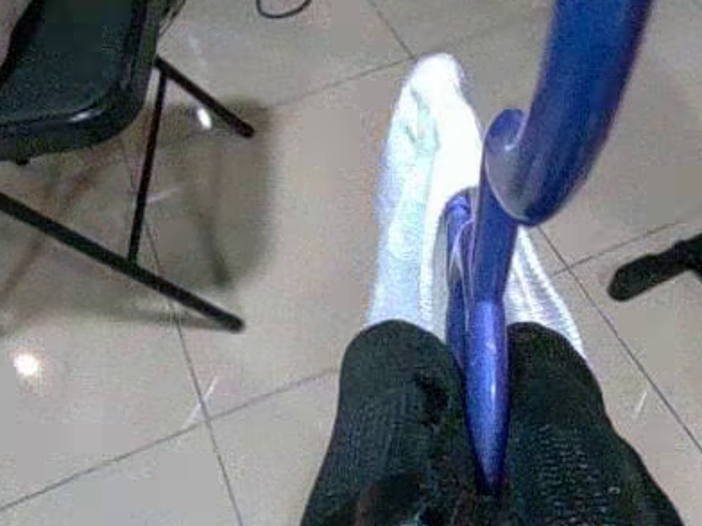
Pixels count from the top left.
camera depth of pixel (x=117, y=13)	870 millimetres.
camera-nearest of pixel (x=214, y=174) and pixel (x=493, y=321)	Pixel (x=493, y=321).
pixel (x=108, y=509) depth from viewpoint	923 millimetres.
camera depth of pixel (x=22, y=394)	1050 millimetres.
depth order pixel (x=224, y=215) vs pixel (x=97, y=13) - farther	Pixel (x=224, y=215).
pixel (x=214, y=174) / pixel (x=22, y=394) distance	453 millimetres.
